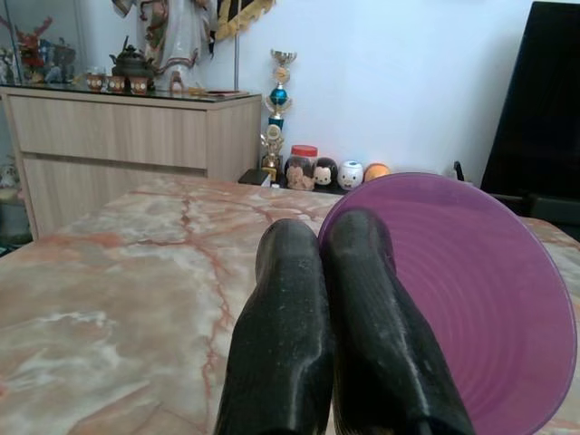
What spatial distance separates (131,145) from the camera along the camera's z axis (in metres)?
0.97

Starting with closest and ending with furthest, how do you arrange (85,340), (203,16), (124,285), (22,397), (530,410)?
1. (530,410)
2. (22,397)
3. (85,340)
4. (124,285)
5. (203,16)

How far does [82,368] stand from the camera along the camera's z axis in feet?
1.00

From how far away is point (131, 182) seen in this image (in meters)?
1.01

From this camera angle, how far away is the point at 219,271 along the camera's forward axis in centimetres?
46.9

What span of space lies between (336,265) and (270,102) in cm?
144.6

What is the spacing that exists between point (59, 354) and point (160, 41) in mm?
1107

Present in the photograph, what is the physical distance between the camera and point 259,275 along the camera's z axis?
8.4 cm

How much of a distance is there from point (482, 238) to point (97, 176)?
108.3cm

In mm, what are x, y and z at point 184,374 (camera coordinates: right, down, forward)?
(-87, 129, 305)

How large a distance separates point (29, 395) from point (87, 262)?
0.22 meters

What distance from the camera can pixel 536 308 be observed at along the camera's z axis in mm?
104

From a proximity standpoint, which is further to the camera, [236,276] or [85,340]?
[236,276]

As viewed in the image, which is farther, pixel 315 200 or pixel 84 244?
pixel 315 200

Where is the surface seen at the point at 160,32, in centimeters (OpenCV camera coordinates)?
(-40.6, -59.1, 115.5)

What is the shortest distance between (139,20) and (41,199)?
24.54 inches

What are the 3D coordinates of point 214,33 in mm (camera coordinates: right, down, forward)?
(-285, -704, 1382)

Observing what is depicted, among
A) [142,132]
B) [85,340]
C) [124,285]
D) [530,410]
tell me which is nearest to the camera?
[530,410]

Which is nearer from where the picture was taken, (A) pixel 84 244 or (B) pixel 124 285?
(B) pixel 124 285

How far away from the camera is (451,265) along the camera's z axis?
122 millimetres

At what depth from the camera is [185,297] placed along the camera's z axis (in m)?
0.41

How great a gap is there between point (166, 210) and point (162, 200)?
5.5cm

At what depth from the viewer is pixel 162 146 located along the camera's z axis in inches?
37.68
